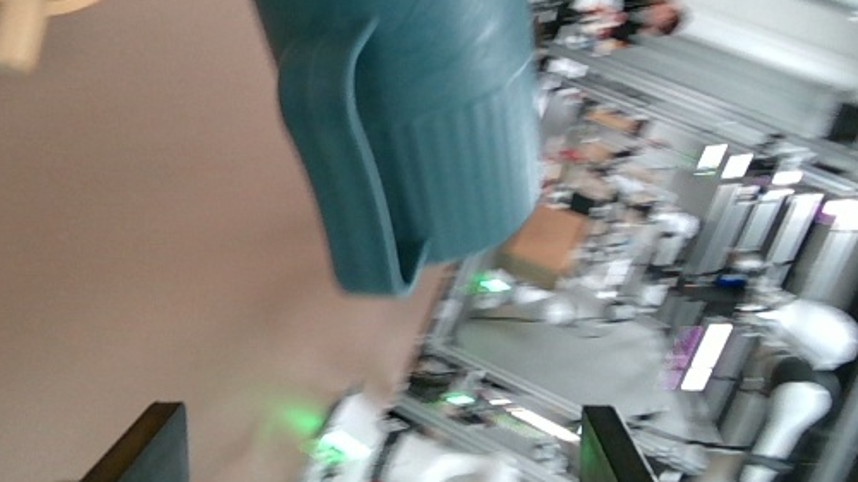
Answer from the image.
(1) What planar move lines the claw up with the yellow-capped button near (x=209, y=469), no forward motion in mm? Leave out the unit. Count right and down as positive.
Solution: Yellow-capped button not found
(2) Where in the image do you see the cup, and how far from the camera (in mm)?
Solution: (x=405, y=107), 175 millimeters
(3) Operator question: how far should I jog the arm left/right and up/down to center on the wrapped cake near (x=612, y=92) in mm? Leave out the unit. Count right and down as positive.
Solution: Not visible
